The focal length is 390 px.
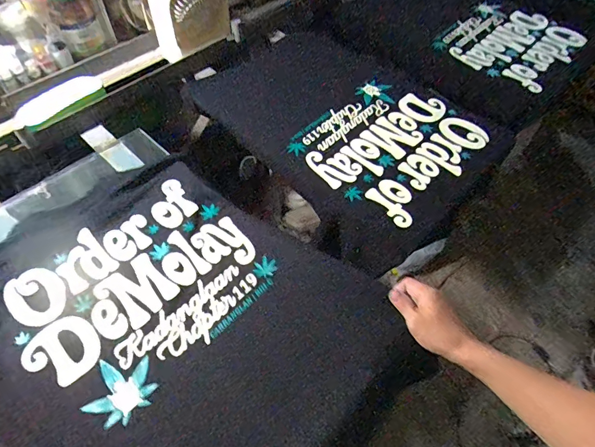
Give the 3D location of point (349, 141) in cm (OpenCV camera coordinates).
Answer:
(10.9, -17.0, 81.5)

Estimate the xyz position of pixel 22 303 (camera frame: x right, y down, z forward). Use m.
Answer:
(-0.426, 0.124, 0.609)

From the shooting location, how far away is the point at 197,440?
0.587 meters

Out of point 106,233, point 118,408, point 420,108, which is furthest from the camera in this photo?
point 420,108

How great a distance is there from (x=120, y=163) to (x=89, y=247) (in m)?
0.202

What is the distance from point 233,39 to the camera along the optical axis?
3.304 feet

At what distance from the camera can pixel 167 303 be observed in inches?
23.76

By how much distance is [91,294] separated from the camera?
2.018 feet

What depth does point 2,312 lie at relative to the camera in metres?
0.598

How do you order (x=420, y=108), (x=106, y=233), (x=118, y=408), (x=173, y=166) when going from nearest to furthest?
(x=118, y=408) < (x=106, y=233) < (x=173, y=166) < (x=420, y=108)

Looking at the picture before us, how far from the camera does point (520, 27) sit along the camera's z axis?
104.7 cm

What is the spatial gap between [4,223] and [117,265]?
24.4 centimetres

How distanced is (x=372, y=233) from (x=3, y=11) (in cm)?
96.6

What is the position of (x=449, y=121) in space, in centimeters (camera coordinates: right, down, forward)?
(33.1, -22.1, 84.8)

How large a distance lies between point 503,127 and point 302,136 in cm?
60.5

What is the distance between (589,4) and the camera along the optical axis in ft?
3.835

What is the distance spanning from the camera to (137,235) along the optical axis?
683 mm

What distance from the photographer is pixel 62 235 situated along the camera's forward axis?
676 millimetres

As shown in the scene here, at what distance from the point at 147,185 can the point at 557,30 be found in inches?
43.40

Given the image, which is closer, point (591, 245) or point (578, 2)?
point (591, 245)

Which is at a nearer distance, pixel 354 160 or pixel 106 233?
pixel 106 233

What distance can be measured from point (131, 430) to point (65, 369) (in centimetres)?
12.5

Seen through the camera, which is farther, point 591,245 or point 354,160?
point 354,160
